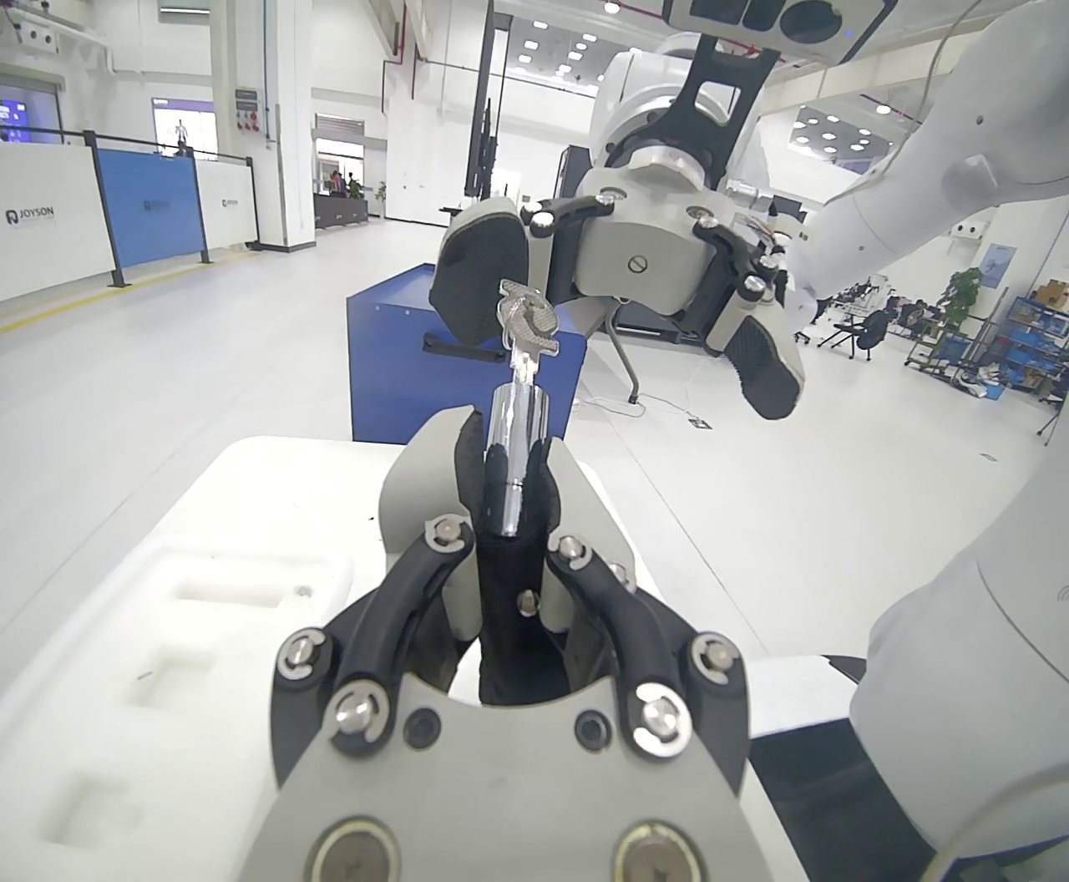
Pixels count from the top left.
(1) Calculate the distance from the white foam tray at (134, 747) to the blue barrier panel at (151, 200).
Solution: 4993 millimetres
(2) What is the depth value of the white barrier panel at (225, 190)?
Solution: 4501 millimetres
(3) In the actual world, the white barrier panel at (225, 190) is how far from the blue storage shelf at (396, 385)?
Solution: 5759 millimetres
